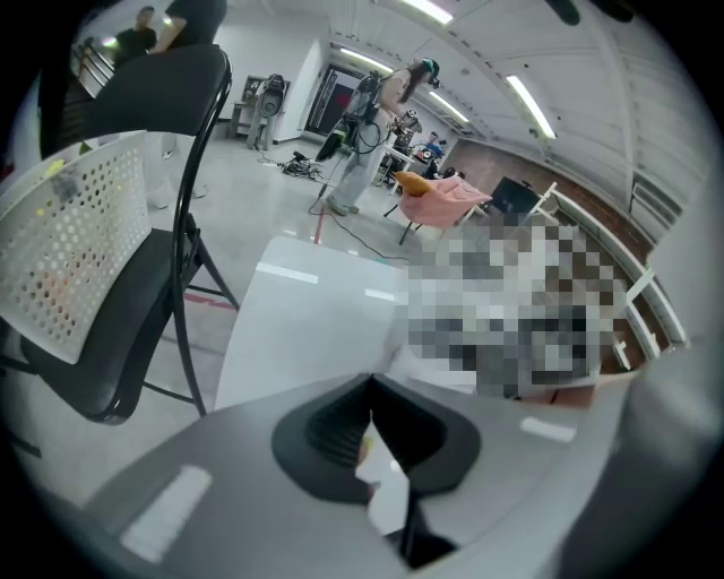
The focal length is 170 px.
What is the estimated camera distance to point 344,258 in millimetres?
382

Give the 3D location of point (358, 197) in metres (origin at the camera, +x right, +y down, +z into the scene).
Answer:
(-0.083, -0.840, 1.459)

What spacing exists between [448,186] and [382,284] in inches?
78.88

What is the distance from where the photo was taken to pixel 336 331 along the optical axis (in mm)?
260

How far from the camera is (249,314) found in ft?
0.69

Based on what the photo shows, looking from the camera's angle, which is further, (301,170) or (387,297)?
(301,170)

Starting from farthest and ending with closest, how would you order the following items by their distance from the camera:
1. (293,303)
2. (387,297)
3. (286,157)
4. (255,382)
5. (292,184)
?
(286,157) > (292,184) > (387,297) > (293,303) > (255,382)

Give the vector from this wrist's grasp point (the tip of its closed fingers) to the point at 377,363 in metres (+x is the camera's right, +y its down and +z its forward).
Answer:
(0.008, 0.065, 0.144)

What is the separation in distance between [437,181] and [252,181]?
198.7 centimetres

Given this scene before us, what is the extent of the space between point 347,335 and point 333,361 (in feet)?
0.16

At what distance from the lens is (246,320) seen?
204mm

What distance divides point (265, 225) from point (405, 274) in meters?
1.03

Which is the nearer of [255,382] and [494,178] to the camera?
[255,382]

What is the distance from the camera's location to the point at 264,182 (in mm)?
1387

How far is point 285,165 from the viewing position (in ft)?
5.74

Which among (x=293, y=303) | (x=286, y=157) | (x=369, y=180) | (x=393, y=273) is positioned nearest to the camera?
(x=293, y=303)

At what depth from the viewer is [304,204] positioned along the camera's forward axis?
139.7 centimetres

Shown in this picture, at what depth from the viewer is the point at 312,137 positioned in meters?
4.09

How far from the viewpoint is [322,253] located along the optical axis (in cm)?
36.0

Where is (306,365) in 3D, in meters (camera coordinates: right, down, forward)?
(-0.081, 0.103, 0.207)

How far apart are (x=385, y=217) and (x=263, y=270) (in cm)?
193.0

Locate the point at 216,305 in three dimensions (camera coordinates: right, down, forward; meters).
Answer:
(-0.605, 0.071, 0.555)

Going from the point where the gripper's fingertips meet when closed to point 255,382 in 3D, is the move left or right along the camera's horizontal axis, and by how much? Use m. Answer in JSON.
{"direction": "left", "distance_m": 0.139}

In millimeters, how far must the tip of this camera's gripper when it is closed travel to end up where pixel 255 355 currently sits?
169

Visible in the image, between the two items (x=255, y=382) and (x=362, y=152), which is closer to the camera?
(x=255, y=382)

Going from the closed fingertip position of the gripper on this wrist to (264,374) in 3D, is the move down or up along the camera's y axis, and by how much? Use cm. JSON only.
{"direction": "down", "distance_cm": 5.2}

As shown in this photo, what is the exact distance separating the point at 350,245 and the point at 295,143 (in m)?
4.28
